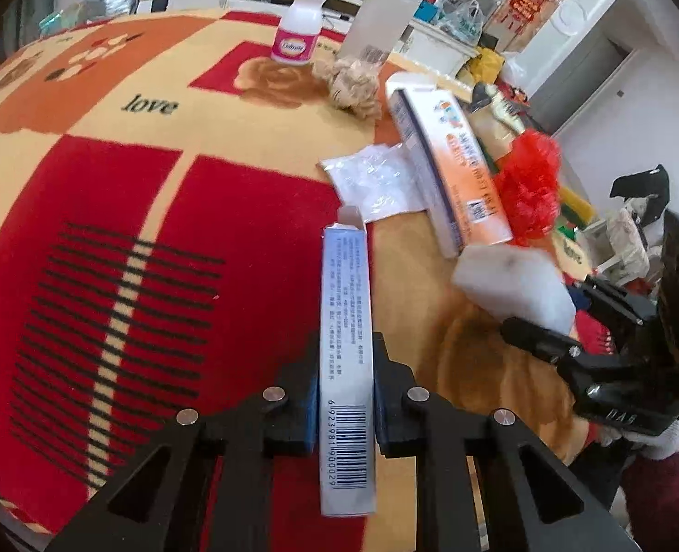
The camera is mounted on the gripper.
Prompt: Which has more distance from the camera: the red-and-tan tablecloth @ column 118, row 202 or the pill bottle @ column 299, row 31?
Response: The pill bottle sits farther back.

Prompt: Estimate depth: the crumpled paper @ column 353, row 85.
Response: About 21.5 cm.

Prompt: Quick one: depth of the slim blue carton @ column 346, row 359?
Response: I'd estimate 9.4 cm.

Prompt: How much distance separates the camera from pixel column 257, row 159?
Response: 17.9 cm or so.

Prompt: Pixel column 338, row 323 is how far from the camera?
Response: Roughly 10.0 cm.

